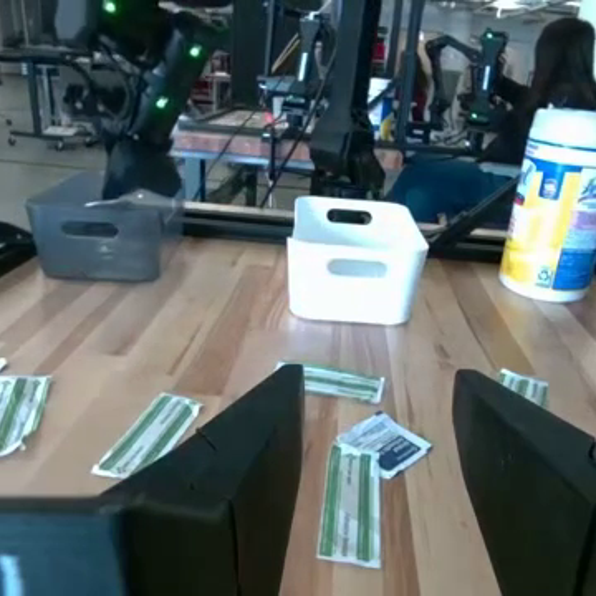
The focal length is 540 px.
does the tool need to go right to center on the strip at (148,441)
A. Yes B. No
B. No

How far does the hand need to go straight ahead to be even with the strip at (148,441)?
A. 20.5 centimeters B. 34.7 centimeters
A. 20.5 centimeters

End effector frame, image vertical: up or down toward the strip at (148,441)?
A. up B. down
B. down

